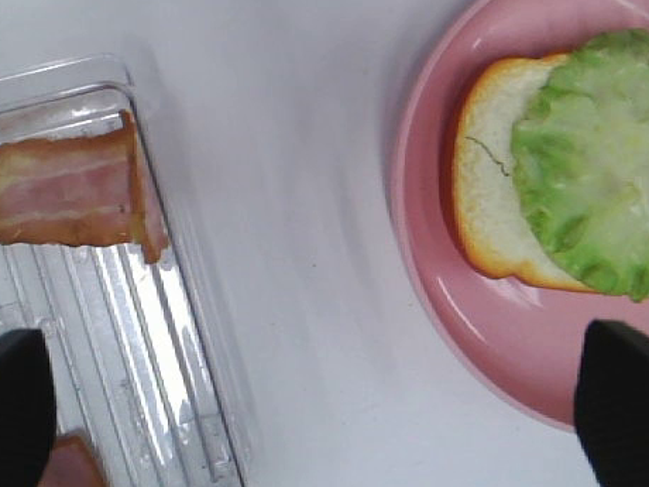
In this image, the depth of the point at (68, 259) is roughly 11.6in.
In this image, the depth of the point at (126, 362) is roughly 12.0in.
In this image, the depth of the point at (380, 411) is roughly 12.8in.
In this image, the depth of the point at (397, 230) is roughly 11.4in.
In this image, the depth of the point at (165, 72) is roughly 11.5in.
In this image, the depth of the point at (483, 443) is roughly 13.1in.
